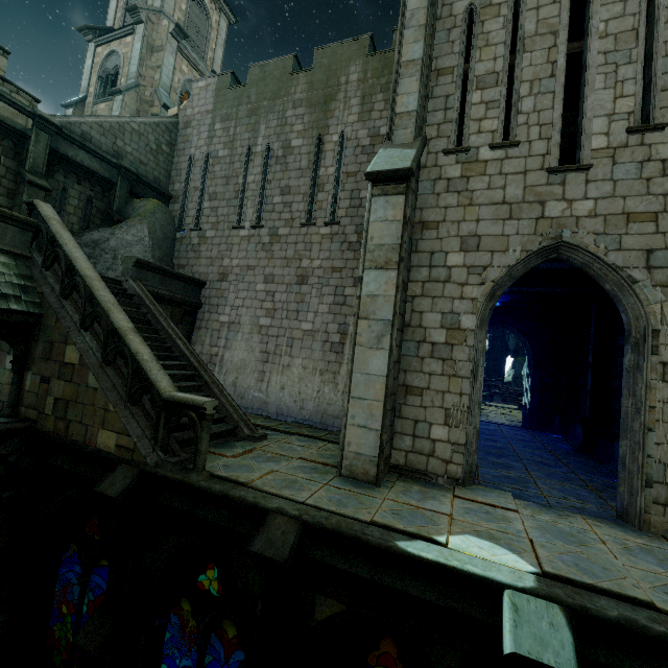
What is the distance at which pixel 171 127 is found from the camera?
15.4 meters

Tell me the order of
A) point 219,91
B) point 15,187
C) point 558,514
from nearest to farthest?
1. point 558,514
2. point 15,187
3. point 219,91

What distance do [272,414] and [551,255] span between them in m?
9.02

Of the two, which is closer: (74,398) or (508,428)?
(74,398)

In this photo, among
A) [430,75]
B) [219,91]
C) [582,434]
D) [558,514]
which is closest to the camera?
[558,514]

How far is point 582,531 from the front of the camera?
5316mm

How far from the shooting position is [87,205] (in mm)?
12508

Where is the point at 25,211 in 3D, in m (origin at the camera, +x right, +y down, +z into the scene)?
(-9.46, -3.76, 10.24)

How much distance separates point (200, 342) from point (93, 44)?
21.2 meters

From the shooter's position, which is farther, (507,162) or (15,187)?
(15,187)

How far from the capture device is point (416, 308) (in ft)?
24.2

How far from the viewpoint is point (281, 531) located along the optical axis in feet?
15.3

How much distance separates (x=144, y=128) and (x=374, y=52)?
985 centimetres

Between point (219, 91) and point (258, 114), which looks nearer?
point (258, 114)

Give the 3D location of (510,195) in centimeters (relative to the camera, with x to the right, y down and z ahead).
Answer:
(367, -287, 693)

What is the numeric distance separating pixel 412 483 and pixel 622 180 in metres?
7.03

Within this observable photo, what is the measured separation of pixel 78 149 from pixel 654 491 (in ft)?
59.4

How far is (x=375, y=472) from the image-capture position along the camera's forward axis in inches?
247

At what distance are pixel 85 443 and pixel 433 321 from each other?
24.7 feet

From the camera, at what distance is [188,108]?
15641mm

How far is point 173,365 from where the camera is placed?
885cm

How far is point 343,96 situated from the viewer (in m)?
12.6

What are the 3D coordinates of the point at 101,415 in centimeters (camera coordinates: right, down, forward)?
(-455, 161, 655)
